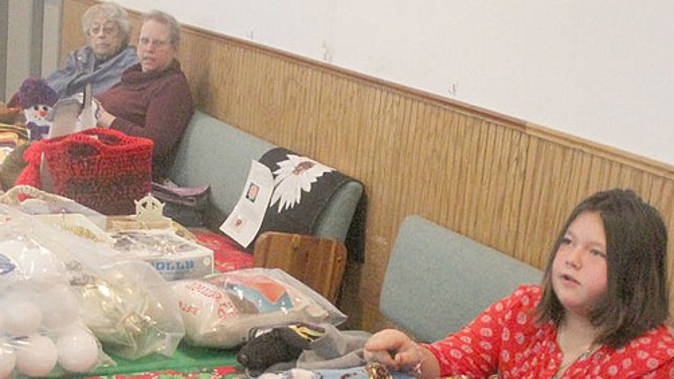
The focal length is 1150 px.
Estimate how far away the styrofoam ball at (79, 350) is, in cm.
223.2
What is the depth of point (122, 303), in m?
2.410
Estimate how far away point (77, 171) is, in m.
3.283
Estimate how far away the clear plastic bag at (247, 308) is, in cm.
261.9
